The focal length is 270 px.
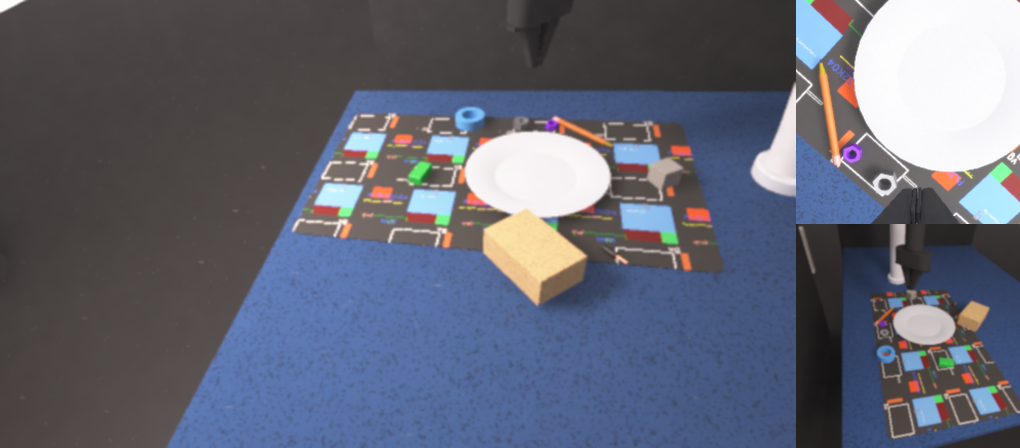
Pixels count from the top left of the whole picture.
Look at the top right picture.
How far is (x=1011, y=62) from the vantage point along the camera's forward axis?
0.985 ft

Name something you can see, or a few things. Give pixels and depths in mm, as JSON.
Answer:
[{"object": "nut", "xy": [882, 187], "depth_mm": 350}, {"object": "plate", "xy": [951, 74], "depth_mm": 312}, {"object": "pen", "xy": [829, 115], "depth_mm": 330}]

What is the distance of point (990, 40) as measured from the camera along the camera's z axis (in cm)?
29.9

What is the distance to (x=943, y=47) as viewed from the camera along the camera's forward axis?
1.001 ft

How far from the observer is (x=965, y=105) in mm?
320

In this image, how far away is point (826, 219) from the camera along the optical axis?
377 millimetres
